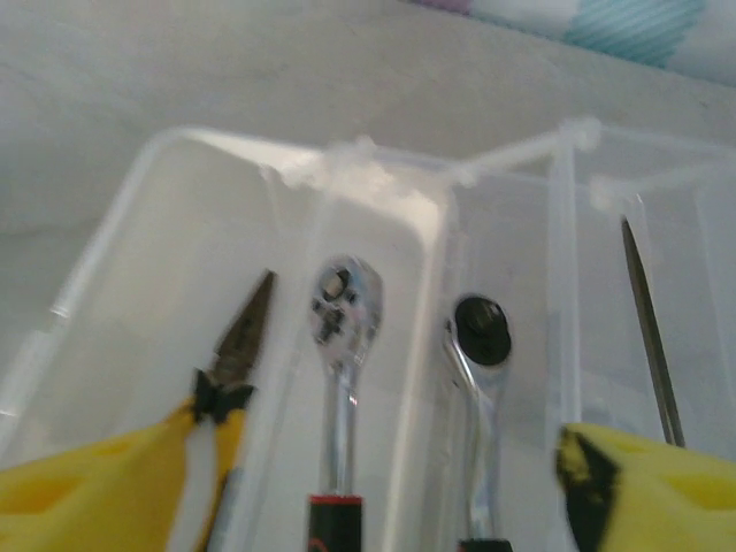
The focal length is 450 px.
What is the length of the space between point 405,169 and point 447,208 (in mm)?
27

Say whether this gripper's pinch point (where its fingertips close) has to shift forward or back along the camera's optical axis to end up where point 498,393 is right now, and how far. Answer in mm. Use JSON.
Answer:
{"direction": "forward", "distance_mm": 65}

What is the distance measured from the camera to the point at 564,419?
0.240 meters

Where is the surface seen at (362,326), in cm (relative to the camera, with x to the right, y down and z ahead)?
(0.0, 1.7, 16.2)

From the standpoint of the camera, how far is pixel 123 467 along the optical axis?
0.072m

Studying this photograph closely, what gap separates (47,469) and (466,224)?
0.861ft

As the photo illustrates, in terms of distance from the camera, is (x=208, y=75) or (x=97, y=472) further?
(x=208, y=75)

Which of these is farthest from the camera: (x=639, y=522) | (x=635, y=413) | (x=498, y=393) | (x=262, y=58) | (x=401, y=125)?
(x=262, y=58)

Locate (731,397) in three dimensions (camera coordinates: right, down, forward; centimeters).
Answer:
(20.6, 6.7, 25.0)

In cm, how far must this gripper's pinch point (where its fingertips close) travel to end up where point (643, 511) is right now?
4.8

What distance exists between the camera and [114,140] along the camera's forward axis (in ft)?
1.035

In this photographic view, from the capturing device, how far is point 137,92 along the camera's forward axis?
1.106 ft

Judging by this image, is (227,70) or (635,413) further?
(227,70)

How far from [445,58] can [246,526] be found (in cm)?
35.7

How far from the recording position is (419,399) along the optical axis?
0.240 m

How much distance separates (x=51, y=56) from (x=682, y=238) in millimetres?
482

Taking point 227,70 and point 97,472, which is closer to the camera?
point 97,472

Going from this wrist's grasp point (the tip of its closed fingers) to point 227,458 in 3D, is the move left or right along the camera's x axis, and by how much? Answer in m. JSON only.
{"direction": "left", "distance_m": 0.066}

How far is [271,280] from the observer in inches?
10.34

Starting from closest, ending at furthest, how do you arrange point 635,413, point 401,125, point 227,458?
1. point 227,458
2. point 635,413
3. point 401,125

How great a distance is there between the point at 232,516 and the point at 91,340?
0.340 ft

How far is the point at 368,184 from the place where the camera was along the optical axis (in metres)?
0.225

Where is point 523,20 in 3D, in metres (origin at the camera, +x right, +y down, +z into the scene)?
(0.142, -0.227, 0.394)

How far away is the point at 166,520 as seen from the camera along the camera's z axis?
8.6 centimetres

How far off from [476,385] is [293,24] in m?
0.349

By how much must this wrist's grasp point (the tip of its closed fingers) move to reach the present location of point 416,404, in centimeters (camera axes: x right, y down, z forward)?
(2.7, 3.2, 14.6)

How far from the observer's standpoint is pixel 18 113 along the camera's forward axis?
324mm
